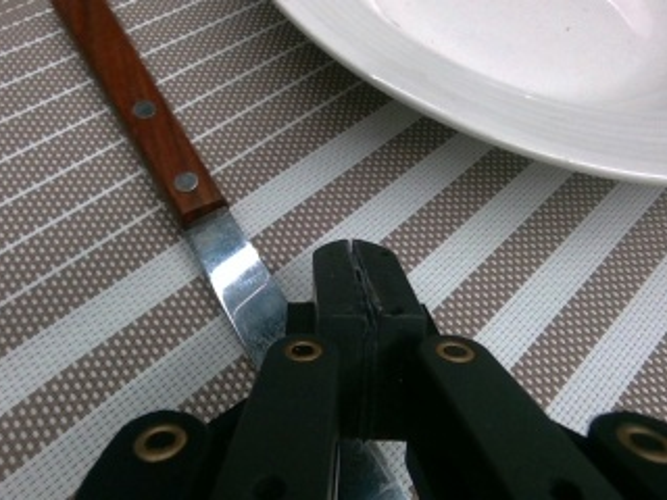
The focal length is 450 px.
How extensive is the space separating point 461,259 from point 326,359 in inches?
2.68

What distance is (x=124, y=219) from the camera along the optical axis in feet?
0.38

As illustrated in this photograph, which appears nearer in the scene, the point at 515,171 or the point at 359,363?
the point at 359,363

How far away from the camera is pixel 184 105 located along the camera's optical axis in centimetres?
13.5

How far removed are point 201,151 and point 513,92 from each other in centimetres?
8.4

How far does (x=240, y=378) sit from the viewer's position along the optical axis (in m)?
0.10

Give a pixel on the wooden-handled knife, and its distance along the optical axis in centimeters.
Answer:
(142, 111), 12.4 centimeters

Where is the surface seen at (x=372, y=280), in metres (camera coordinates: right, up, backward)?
(0.007, -0.006, -0.084)

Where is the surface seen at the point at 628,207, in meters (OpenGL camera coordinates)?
(0.089, 0.013, -0.140)

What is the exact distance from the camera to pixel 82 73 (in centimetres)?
13.5

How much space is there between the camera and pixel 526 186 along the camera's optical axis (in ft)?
0.45

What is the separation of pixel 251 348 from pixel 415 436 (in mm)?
45

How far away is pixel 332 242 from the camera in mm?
115

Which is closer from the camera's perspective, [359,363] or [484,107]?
[359,363]

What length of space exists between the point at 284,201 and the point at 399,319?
0.06 meters

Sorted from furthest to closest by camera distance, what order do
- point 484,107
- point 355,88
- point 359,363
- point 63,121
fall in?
1. point 355,88
2. point 63,121
3. point 484,107
4. point 359,363

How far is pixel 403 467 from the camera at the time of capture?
0.08 m

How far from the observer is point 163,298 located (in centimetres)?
10.8
